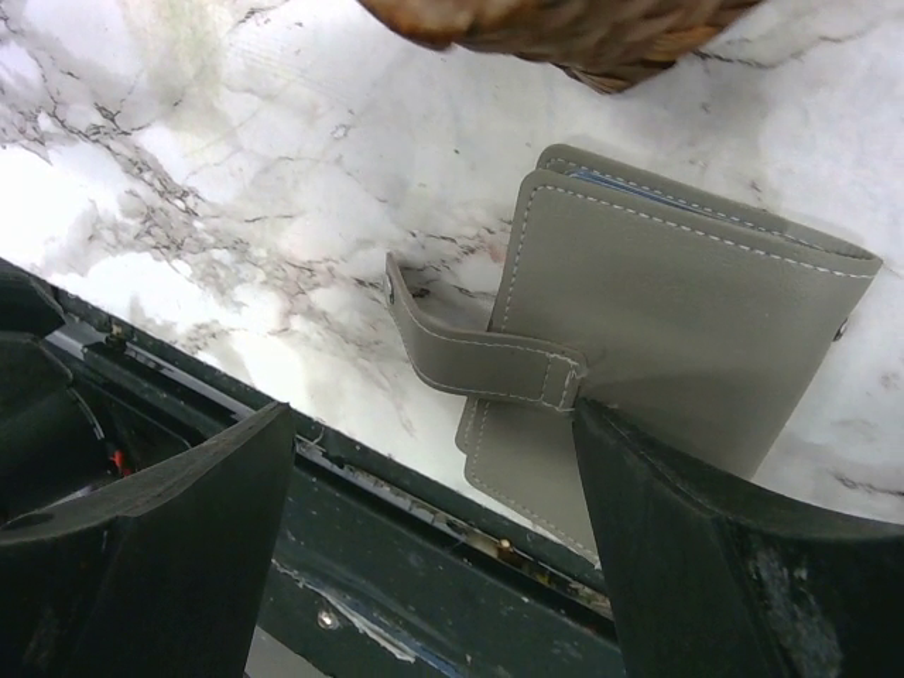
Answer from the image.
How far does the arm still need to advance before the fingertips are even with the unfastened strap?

1.4 centimeters

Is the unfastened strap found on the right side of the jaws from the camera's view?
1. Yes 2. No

1

